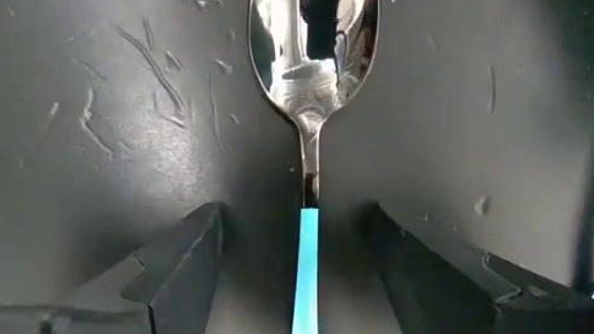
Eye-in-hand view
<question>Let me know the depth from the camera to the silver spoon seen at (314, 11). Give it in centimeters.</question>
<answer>approximately 10 cm</answer>
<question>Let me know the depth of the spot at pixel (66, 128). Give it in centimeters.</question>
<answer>approximately 10 cm</answer>
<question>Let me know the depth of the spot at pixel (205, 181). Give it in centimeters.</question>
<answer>approximately 11 cm</answer>
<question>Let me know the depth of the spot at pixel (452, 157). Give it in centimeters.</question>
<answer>approximately 12 cm</answer>
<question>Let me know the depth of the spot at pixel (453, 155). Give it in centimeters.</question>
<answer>approximately 12 cm</answer>
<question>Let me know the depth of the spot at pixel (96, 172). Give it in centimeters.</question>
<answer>approximately 11 cm</answer>
